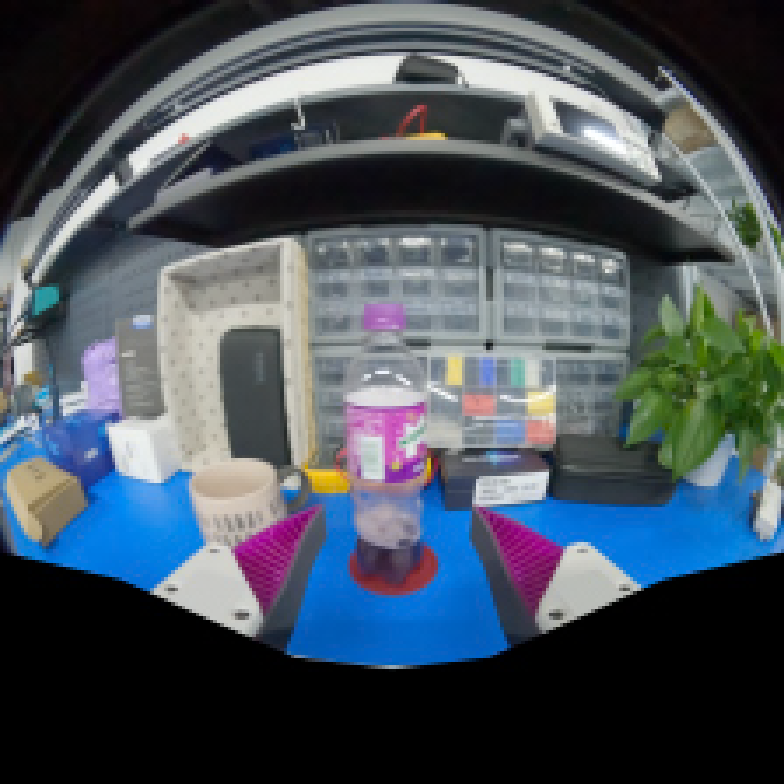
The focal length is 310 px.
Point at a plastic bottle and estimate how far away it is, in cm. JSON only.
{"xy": [386, 397], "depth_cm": 19.5}
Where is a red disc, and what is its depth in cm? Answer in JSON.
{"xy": [425, 568], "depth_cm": 25.8}
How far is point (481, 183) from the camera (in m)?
0.350
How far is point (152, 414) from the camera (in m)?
0.445
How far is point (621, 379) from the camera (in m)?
0.439
